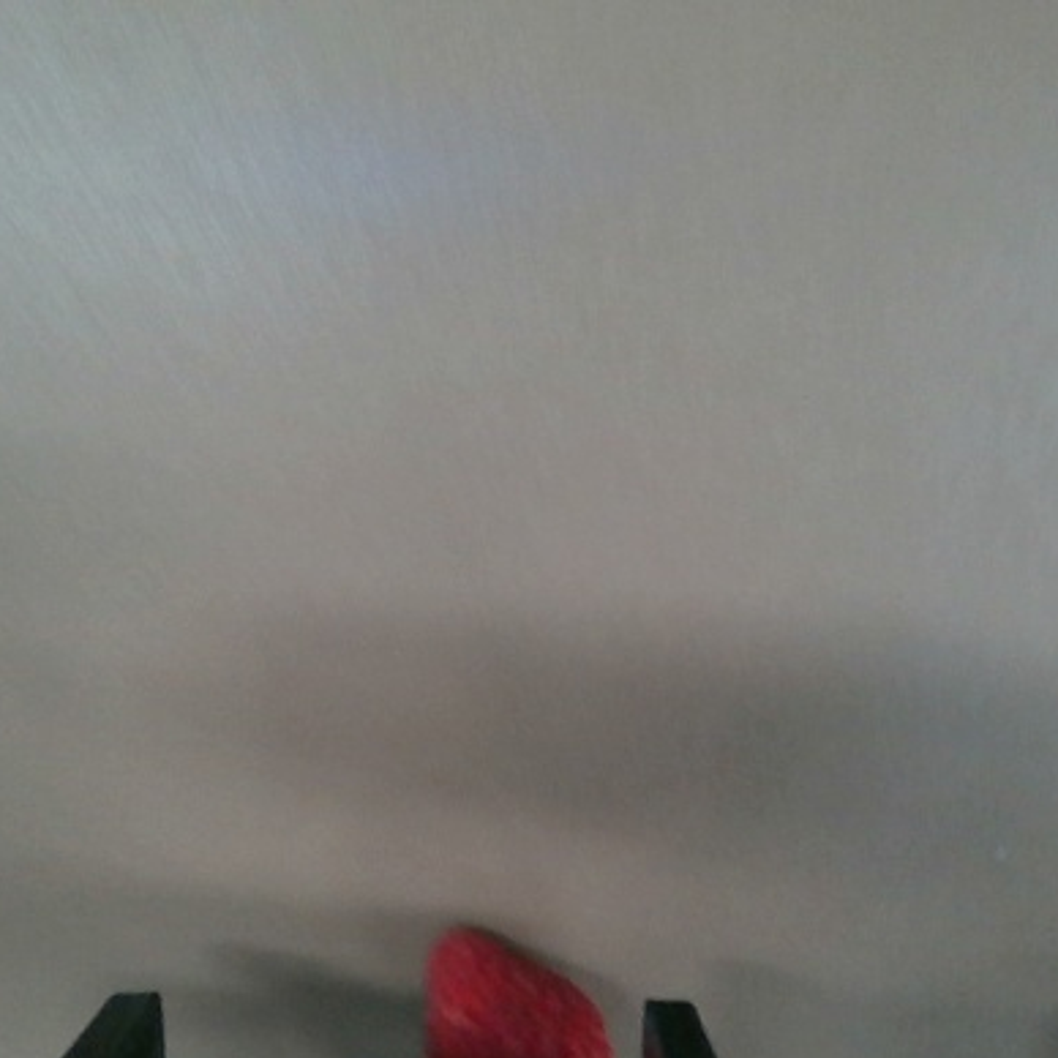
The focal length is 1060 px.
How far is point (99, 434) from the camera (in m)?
0.164
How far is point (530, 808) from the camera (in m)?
0.177
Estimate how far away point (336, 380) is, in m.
0.162
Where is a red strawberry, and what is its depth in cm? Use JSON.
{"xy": [516, 1048], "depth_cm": 16.4}
